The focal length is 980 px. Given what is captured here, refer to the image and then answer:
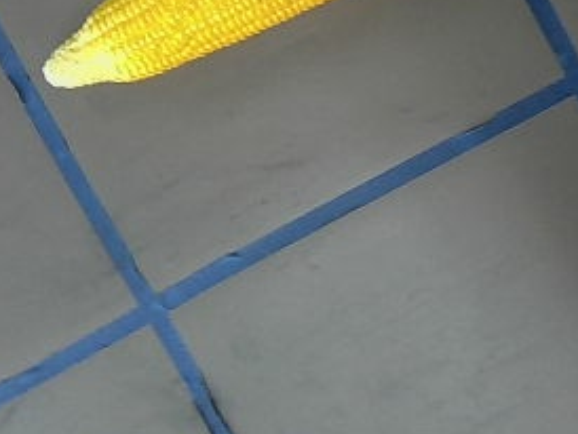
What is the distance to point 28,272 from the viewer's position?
50.3 centimetres

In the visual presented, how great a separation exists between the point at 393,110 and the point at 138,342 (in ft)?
0.566

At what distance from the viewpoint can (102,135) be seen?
0.484 metres

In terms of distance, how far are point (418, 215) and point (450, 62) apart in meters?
0.075

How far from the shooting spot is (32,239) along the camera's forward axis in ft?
1.639

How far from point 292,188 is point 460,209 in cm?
8.2

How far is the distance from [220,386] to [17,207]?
0.134 metres

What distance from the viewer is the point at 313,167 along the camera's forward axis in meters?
0.470

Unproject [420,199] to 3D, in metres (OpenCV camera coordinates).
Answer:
(0.063, -0.009, 0.464)

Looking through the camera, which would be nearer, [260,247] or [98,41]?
[98,41]

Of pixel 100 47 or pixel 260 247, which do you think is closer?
pixel 100 47

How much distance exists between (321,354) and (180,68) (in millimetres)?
156

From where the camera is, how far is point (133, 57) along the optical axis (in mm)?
437

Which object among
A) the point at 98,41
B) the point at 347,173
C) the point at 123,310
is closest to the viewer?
the point at 98,41

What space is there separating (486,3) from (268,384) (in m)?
0.214

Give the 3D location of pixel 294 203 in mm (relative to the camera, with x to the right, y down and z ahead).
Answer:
(3, -7, 475)

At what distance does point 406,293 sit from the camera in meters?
0.474

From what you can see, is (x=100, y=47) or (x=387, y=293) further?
(x=387, y=293)

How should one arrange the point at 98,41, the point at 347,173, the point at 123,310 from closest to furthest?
the point at 98,41 → the point at 347,173 → the point at 123,310

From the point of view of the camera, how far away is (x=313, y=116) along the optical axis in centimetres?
46.5

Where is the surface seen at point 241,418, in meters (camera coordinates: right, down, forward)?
(-0.023, 0.099, 0.500)

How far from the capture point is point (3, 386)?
0.517 metres

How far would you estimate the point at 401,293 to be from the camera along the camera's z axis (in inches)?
18.69
